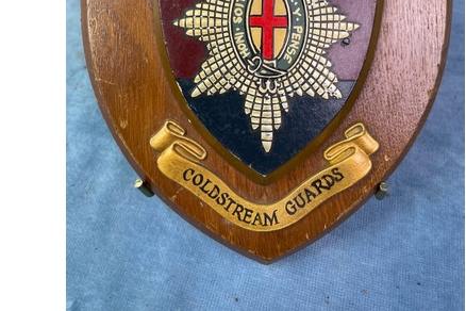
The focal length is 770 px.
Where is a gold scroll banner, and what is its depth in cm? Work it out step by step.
Location: (263, 214)
Opposite edges: (159, 167), (361, 178)
Size in the image = sqrt((361 - 159)**2 + (178 - 167)**2) = 202 px
Real size ~ 8.5 cm
Depth = focal length * real size / size in the image = 770 * 8.5 / 202 = 32.4 cm
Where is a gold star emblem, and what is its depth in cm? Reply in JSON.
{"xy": [267, 26], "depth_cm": 31.6}
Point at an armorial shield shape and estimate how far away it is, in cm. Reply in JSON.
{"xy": [260, 25], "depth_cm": 31.6}
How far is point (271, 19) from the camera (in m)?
0.316
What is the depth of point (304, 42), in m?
0.318
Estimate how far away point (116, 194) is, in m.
0.377
